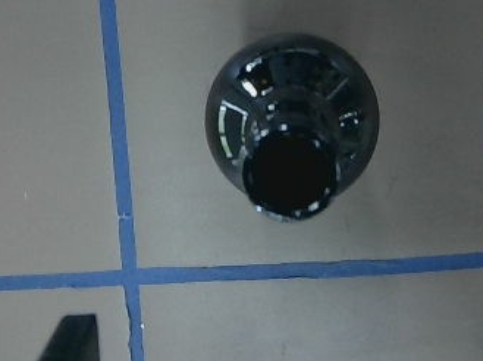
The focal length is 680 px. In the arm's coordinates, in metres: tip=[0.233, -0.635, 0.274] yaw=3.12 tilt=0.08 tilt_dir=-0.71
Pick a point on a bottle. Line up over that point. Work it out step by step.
Bottle: at (289, 147)
Spot straight below the gripper: (294, 151)
Error right in the image ≈ -0.002 m
Error up in the image ≈ 0.040 m
Image right, in the arm's axes = (cos(yaw), sin(yaw)) = (cos(3.12), sin(3.12)) = (-1.000, 0.022)
Image up, in the arm's axes = (-sin(yaw), cos(yaw)) = (-0.022, -1.000)
Move = error right * image right + error up * image up = -0.002 * (-1.000, 0.022) + 0.040 * (-0.022, -1.000) = (0.001, -0.040) m
Goal = tip + move = (0.233, -0.635) + (0.001, -0.040) = (0.234, -0.675) m
Distance to move = sqrt(0.001^2 + (-0.040)^2) = 0.040 m
Lined up to begin with (within 0.02 m)? 0.040 >= 0.02, so no
